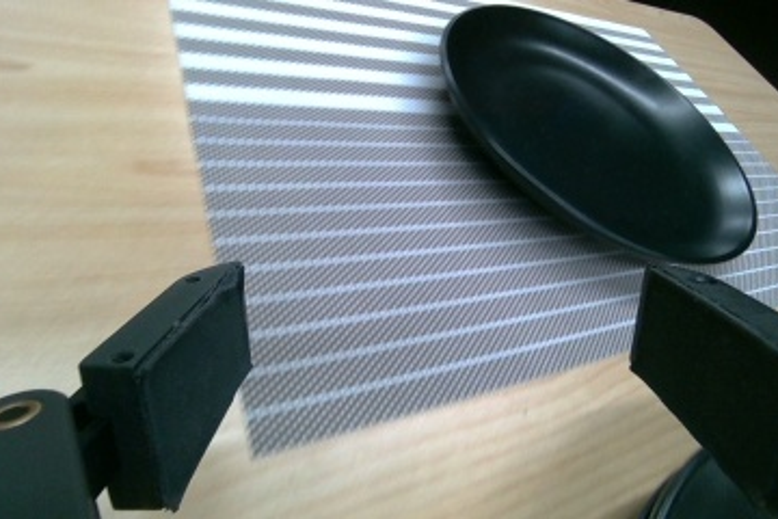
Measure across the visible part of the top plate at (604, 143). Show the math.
Real size ≈ 21.0 cm
Edge pixels: (446, 32), (749, 244)
Size in the image = √((749 - 446)² + (244 - 32)²) = 370 px
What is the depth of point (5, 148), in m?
0.161
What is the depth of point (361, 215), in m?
0.203
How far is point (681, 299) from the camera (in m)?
0.082
